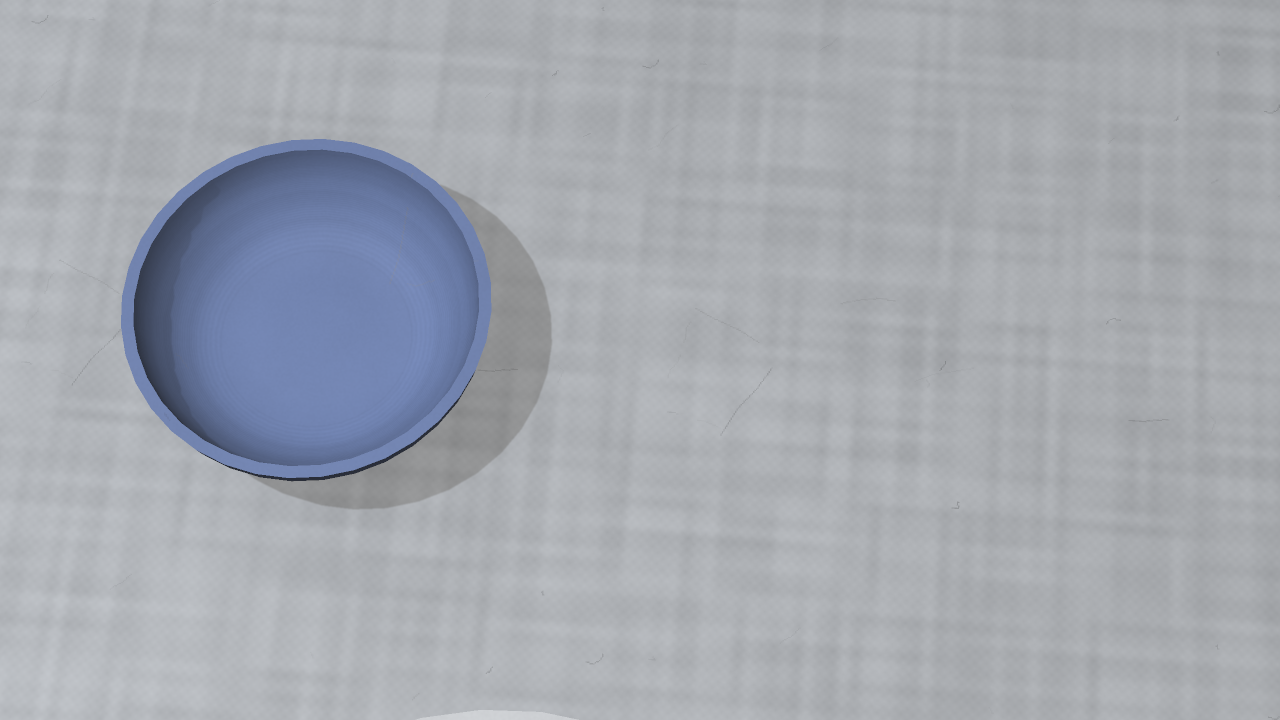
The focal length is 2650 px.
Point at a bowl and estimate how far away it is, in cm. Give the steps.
Position in the image: (306, 309)
Endpoints: (121, 310), (490, 310)
Size in pixels = 490 - 121 = 369 px
True size ~ 8.9 cm
Depth = focal length * true size / size in pixels = 2650 * 8.9 / 369 = 63.9 cm
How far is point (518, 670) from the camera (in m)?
0.630
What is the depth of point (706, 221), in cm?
67.5
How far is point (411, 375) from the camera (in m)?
0.654
